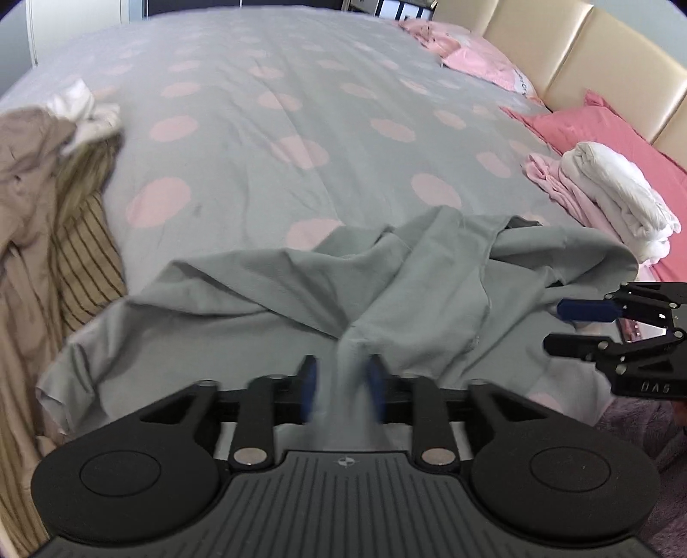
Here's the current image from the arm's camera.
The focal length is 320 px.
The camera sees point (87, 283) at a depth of 22.3 cm.
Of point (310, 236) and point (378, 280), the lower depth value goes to point (378, 280).
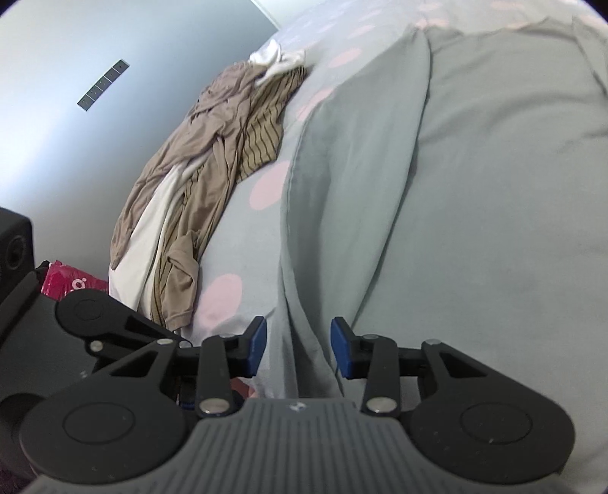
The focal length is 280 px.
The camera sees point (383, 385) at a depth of 6.5 cm.
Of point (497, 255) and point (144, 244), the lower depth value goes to point (497, 255).
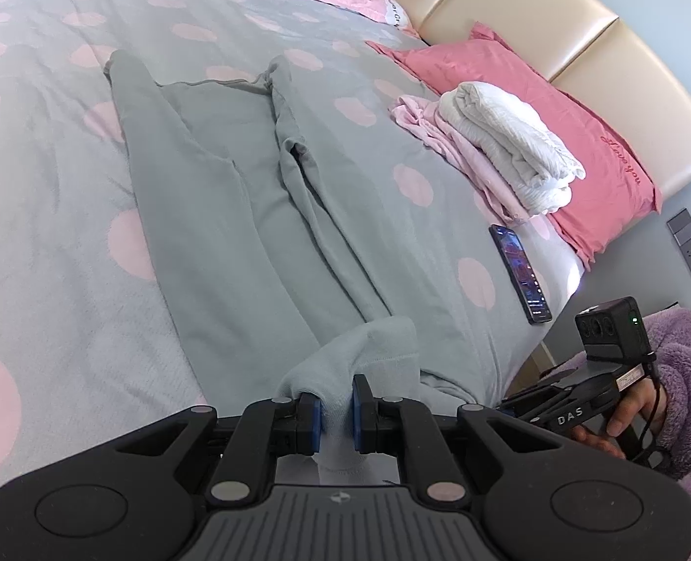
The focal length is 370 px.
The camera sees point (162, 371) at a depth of 20.4 cm.
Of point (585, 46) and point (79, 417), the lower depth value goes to point (79, 417).
